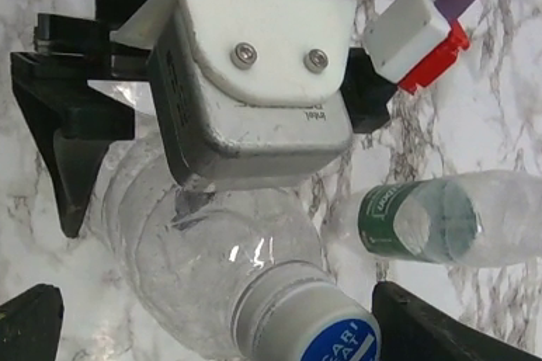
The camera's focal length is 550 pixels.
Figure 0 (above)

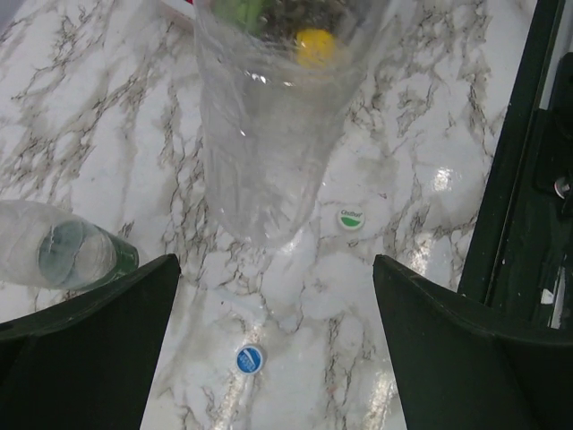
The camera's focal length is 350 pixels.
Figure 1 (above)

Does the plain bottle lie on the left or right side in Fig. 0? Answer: right
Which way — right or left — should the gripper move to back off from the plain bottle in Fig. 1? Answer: right
